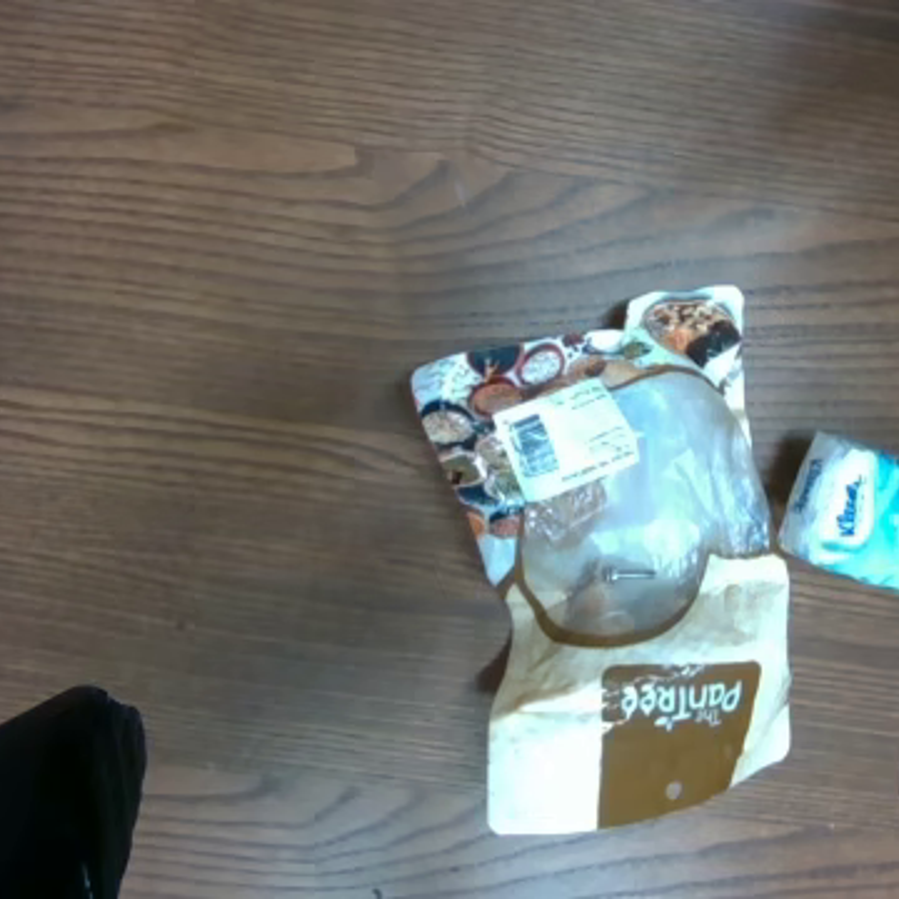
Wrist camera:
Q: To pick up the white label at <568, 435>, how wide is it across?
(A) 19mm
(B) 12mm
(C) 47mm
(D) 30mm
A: C
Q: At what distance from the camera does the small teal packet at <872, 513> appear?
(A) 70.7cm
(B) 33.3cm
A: B
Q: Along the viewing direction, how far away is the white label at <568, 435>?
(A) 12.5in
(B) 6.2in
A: A
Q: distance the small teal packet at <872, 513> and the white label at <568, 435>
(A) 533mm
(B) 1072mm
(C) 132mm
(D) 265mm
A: C
